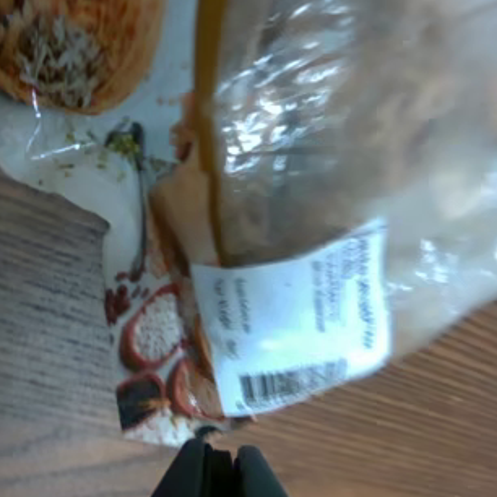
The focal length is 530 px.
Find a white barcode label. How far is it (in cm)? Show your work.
Pixel: (294, 314)
Opposite edges: (211, 344), (384, 300)
Size in pixels = √((384 − 211)² + (344 − 300)²) = 179 px
Real size ≈ 3.7 cm
Depth = focal length × real size / size in pixels = 530 × 3.7 / 179 = 11.0 cm
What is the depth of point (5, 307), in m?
0.128
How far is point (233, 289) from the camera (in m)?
0.102
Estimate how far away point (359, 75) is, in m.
0.108
